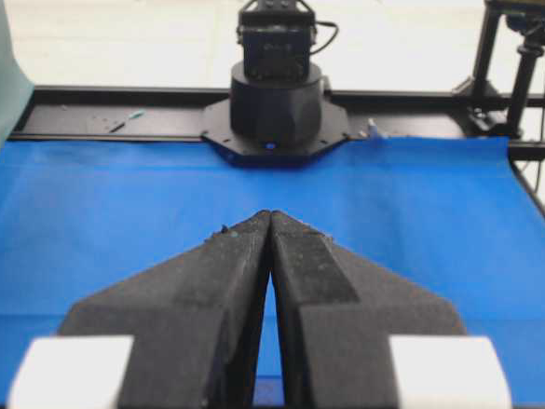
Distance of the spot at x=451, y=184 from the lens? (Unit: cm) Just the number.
72.9
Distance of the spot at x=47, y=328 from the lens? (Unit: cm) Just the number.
51.5
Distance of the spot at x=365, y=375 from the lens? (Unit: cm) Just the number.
7.4
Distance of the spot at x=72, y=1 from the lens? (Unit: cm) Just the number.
306.6
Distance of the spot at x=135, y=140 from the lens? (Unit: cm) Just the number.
78.6
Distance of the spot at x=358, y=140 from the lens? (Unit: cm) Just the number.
78.8
